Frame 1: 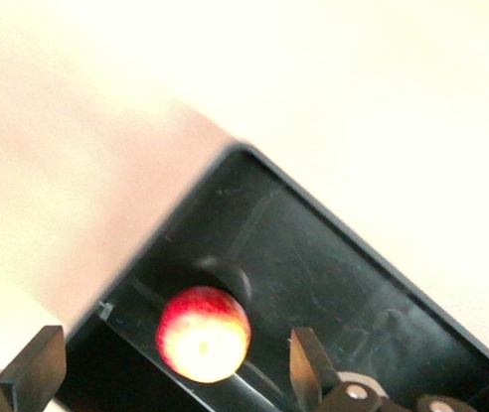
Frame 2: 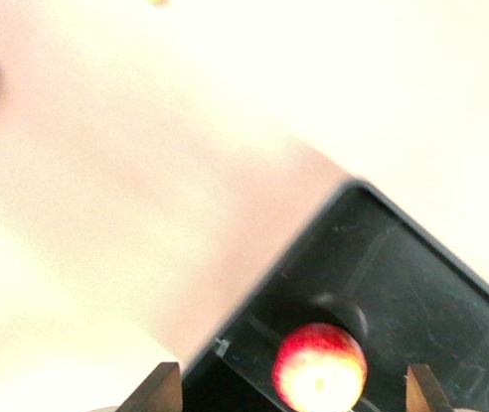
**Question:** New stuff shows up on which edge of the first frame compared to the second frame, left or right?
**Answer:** Right

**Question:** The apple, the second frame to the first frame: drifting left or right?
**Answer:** Left

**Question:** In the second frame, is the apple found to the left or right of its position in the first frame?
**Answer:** Right

